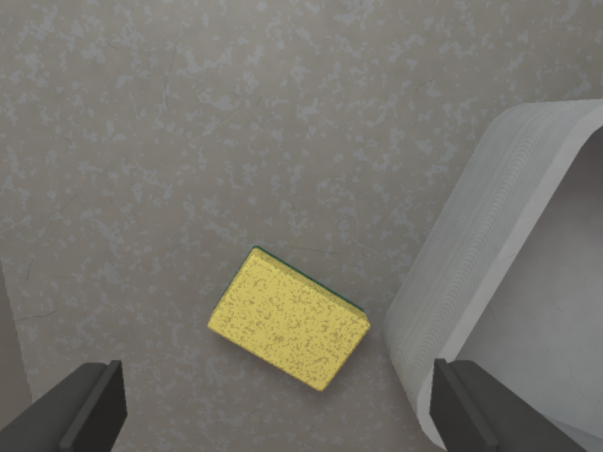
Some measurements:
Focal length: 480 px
Prompt: Answer this for the image: the spot at pixel 553,189 closer to the camera than the sponge at 288,319?
Response: Yep.

Prompt: Does the bin at 561,282 sit beyond the 60 centimetres mark from the camera?
Response: Nope.

Prompt: Tell me the distance between the camera and the spot at pixel 466,358. Give it in centimetres. Leave out the unit.
Response: 33

Prompt: Which is further into the scene, the spot at pixel 80,255 or the spot at pixel 15,415?
Response: spot at pixel 15,415

